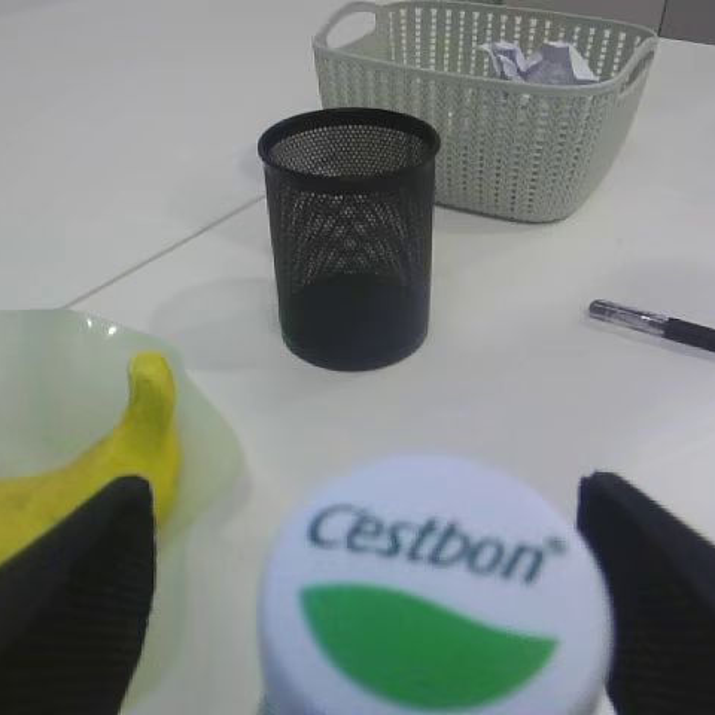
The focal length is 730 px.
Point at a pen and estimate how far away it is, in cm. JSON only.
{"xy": [681, 331], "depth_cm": 36.9}
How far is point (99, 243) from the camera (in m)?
0.455
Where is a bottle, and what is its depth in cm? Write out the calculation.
Position in the image: (429, 587)
Edge pixels: (262, 585), (604, 585)
Apparent size = 604 - 262 = 342 px
Physical size: about 3.0 cm
Depth = focal length * physical size / apparent size = 730 * 3.0 / 342 = 6.4 cm
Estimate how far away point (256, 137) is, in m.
0.585
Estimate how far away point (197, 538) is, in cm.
27.8
